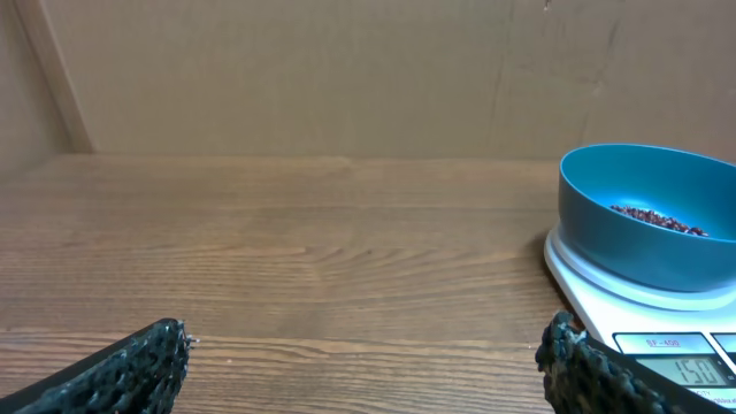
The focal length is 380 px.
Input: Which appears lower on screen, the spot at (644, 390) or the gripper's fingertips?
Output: The spot at (644, 390).
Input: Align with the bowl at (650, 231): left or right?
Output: Right.
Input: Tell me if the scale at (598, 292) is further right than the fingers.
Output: yep
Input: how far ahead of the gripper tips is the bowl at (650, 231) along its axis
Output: Approximately 15.3 centimeters.
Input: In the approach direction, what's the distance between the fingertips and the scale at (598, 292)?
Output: Roughly 17.6 centimeters.
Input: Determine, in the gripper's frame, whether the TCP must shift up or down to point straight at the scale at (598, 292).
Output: Down.
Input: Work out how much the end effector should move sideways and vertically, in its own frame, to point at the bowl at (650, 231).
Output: 19.5 centimeters to the right, 5.6 centimeters down.
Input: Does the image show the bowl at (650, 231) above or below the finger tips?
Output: Above.
